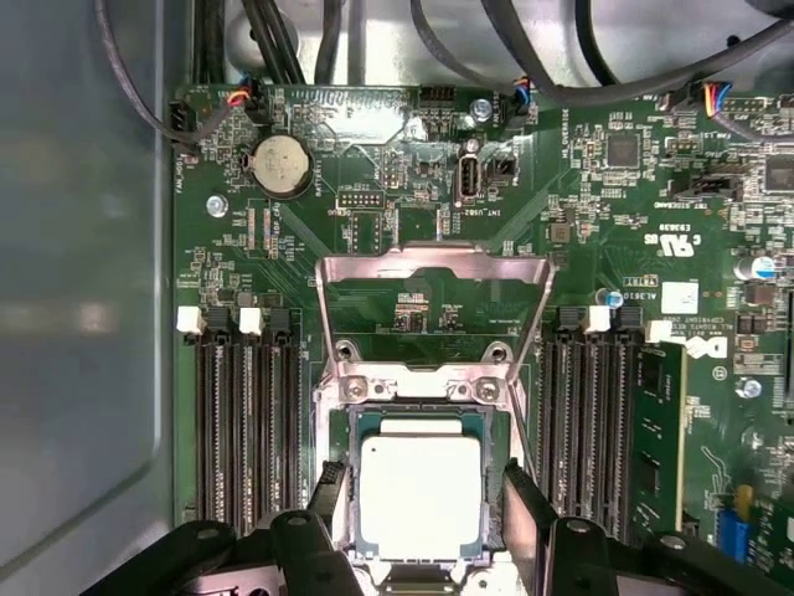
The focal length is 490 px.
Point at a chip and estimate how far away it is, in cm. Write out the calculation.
Pixel: (622, 145)
Endpoints: (623, 134), (623, 167)
Span in the image = 167 - 134 = 33 px
True span ~ 1.2 cm
Distance from the camera = focal length * true span / span in the image = 490 * 1.2 / 33 = 17.8 cm
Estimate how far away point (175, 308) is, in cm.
17.8
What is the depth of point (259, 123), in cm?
17.5
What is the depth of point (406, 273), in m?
0.17
